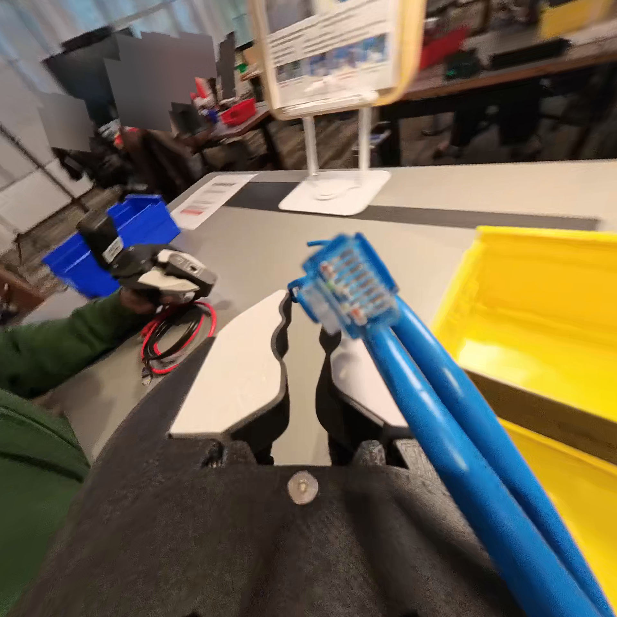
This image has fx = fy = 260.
depth reading for pixel (x=610, y=328) ... 0.248 m
depth reading for pixel (x=443, y=171) ... 0.516 m
closest to lens, pixel (x=7, y=328) or pixel (x=540, y=447) ... pixel (x=540, y=447)
greater camera distance (pixel (x=153, y=167), pixel (x=266, y=18)) ... pixel (x=153, y=167)
depth to pixel (x=198, y=494) ... 0.049 m
dist pixel (x=7, y=328) to pixel (x=610, y=328) ... 0.844 m
